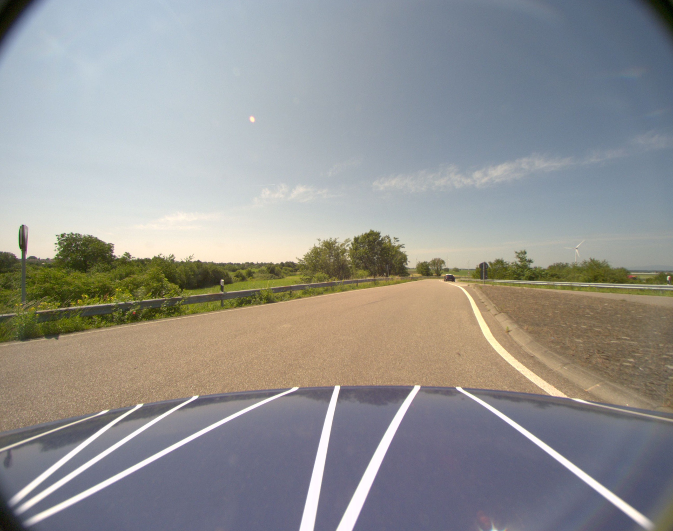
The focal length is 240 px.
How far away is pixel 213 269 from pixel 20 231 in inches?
2847

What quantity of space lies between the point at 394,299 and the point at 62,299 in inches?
577

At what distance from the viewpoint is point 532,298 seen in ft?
33.9

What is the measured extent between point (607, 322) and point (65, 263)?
291 feet

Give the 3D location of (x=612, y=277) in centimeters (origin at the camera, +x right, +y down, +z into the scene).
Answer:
(2556, 83, 2195)

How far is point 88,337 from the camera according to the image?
591cm

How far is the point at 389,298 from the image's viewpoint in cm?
1243

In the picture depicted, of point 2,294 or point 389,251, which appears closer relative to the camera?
point 2,294

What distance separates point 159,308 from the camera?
7.75 m

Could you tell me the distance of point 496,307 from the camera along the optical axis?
28.2 feet

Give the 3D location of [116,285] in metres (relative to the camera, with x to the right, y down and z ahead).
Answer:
(-10.19, 0.79, 10.90)

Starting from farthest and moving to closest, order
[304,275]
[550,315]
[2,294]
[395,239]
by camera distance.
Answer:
1. [395,239]
2. [304,275]
3. [2,294]
4. [550,315]

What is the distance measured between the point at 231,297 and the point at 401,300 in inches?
300

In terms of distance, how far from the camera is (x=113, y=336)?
5.97 meters

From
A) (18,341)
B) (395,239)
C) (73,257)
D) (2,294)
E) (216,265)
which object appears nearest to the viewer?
(18,341)

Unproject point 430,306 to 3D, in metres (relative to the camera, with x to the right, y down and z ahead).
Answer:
(3.81, 1.58, 9.74)

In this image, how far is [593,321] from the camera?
20.0 ft

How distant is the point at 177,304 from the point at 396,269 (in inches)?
2044

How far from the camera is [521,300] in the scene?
10.2 m

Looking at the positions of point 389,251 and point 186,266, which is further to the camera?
point 186,266

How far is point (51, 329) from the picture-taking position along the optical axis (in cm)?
584

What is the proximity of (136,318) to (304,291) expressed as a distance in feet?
24.9

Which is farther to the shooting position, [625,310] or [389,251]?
[389,251]
